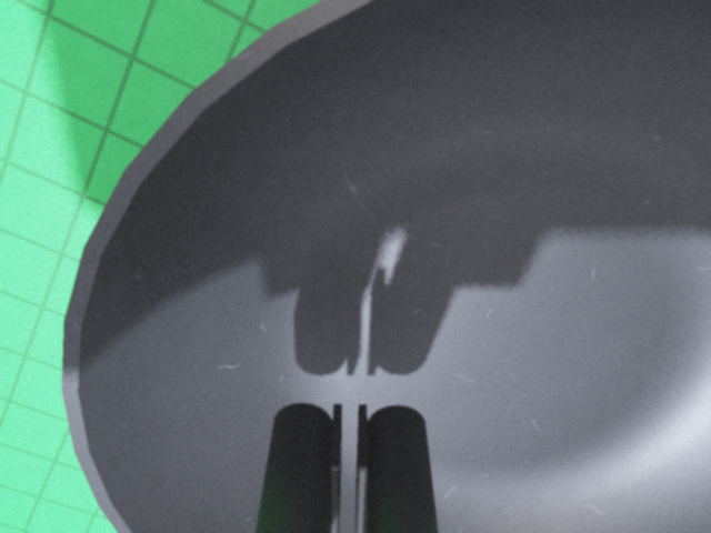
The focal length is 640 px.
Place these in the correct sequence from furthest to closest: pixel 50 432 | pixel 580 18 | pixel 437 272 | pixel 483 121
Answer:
1. pixel 50 432
2. pixel 437 272
3. pixel 483 121
4. pixel 580 18

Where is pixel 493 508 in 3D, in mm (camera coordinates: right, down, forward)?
(38, 67, 176)

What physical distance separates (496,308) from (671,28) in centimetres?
6.8

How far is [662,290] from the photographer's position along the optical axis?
144 mm

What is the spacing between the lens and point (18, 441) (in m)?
0.169

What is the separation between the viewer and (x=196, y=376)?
140mm

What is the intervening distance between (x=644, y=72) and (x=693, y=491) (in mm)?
113

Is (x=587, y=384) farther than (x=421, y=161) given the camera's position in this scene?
Yes

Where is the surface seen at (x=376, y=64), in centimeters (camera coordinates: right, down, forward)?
(0.3, -3.2, 10.2)

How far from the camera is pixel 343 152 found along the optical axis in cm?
11.9

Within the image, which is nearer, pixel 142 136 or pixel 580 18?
pixel 580 18

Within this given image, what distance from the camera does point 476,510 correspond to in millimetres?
176

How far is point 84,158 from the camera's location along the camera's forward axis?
130 mm

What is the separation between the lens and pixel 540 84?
11.4cm

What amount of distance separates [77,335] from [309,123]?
0.179 feet

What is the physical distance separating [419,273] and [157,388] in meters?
0.061

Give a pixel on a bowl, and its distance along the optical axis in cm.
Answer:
(416, 268), 14.0 cm

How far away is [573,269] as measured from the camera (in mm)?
141
